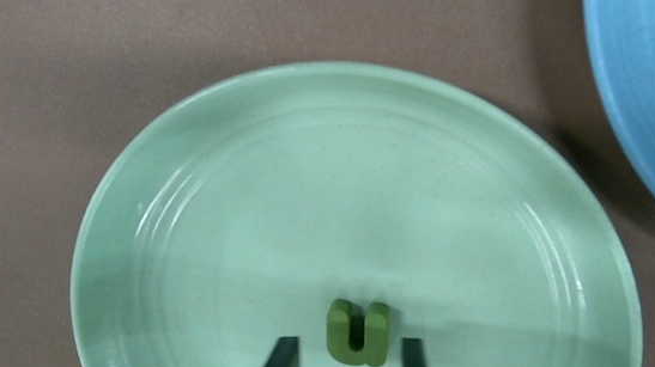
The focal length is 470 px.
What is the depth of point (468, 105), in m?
0.13
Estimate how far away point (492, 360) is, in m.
0.18
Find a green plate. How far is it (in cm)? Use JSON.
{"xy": [297, 188], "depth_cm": 16.8}
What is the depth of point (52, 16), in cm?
16.8
